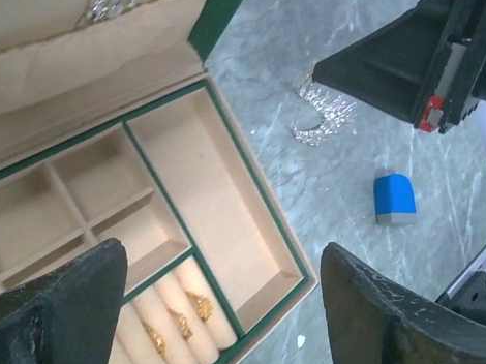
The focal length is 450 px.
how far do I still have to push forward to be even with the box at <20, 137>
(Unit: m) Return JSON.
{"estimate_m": 0.079}
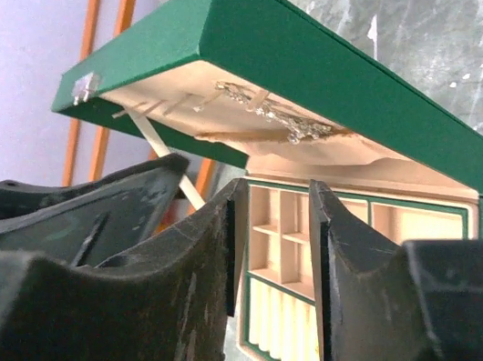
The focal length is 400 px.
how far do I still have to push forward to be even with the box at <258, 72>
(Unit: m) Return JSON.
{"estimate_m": 0.007}
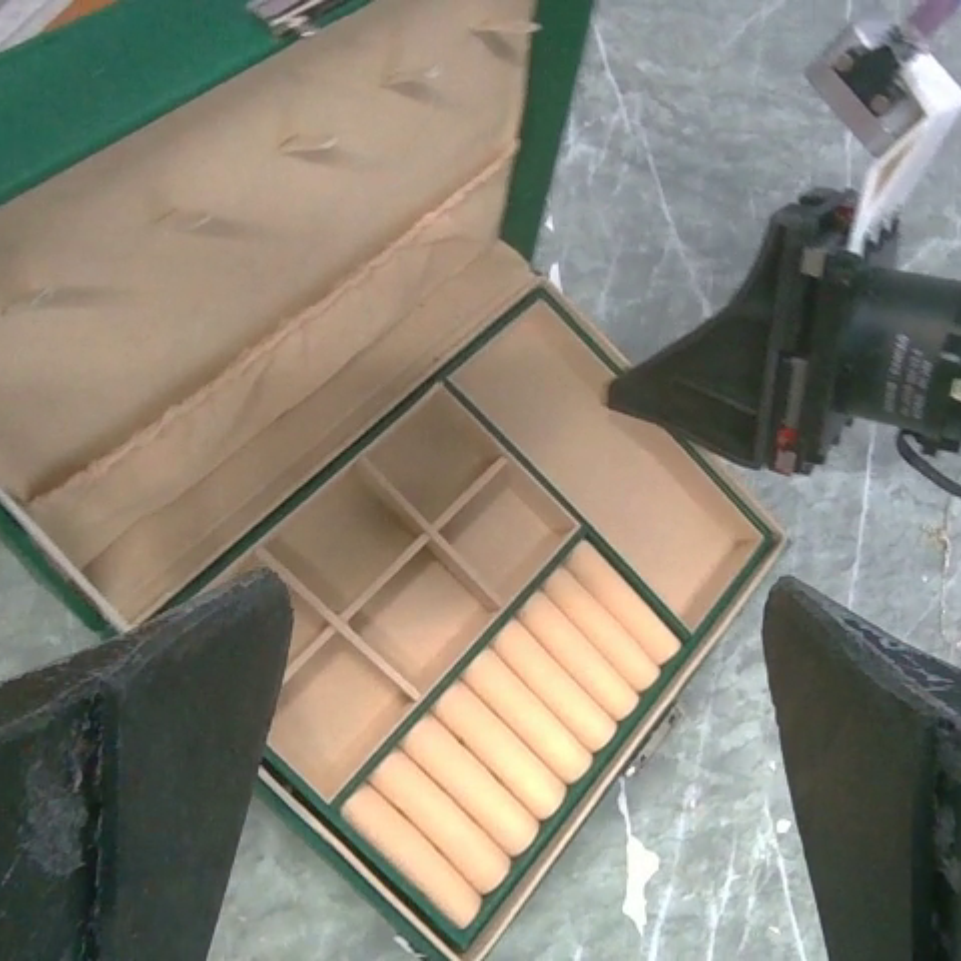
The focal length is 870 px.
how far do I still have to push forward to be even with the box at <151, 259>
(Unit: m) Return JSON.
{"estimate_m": 0.103}
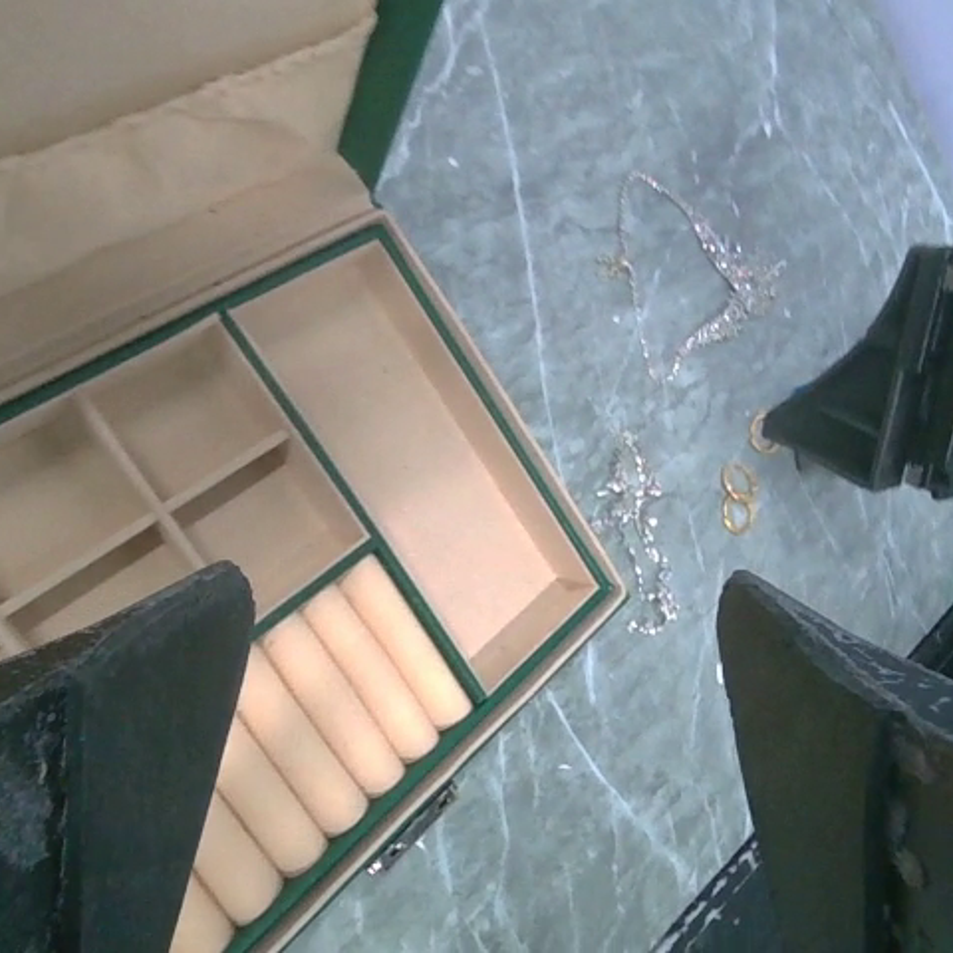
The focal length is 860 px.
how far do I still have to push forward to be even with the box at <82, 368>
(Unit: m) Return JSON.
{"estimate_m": 0.091}
